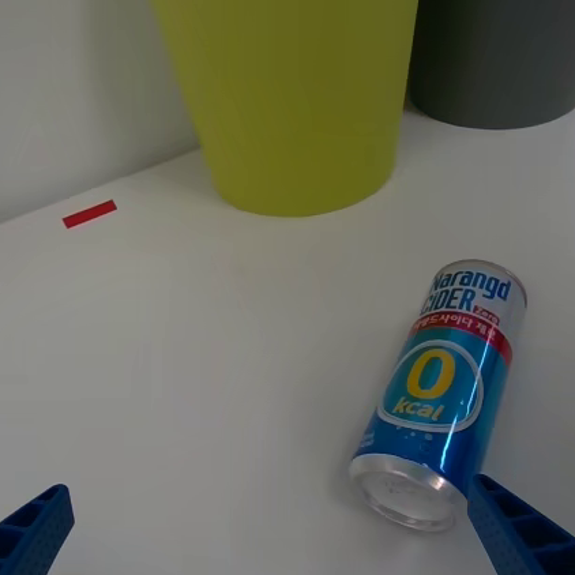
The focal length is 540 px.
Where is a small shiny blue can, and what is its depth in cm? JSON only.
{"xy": [438, 399], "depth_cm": 22.8}
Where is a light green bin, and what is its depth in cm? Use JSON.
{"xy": [285, 48], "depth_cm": 31.9}
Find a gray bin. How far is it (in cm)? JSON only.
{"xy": [515, 7], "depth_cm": 40.1}
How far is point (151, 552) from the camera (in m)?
0.250
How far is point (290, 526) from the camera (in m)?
0.249
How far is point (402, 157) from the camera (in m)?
0.463
